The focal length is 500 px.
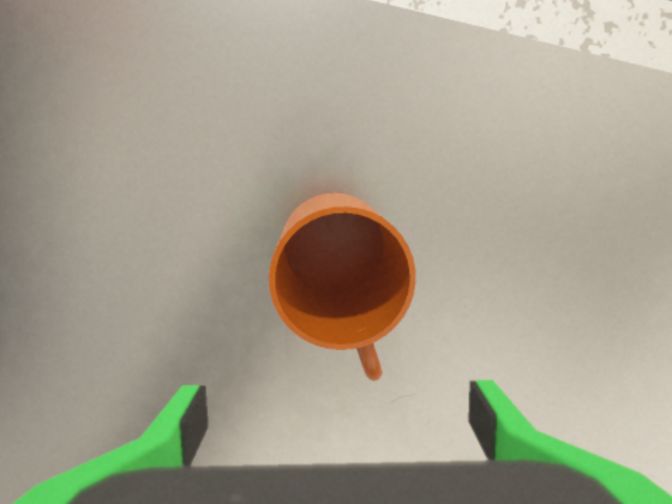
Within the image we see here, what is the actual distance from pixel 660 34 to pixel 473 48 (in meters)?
0.125

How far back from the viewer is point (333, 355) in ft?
1.174

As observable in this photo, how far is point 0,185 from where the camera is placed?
0.326 metres

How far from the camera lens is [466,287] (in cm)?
35.3

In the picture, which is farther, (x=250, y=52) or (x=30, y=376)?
(x=30, y=376)

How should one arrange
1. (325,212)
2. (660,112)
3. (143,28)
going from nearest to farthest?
(325,212) → (143,28) → (660,112)

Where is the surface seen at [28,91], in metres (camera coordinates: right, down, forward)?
(-0.194, -0.101, 0.316)

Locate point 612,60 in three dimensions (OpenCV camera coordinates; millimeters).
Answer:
(183, -127, 330)

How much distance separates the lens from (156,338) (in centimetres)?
34.9

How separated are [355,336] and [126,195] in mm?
183

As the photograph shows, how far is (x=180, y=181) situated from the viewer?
13.02 inches

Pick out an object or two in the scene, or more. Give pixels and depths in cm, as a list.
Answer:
- mug [342, 276]: 34.3 cm

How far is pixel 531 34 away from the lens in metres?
0.325

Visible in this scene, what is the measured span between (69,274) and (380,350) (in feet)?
0.720

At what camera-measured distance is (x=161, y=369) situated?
354 millimetres

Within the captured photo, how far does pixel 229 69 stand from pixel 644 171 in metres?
0.289

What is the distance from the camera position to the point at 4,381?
0.350 metres
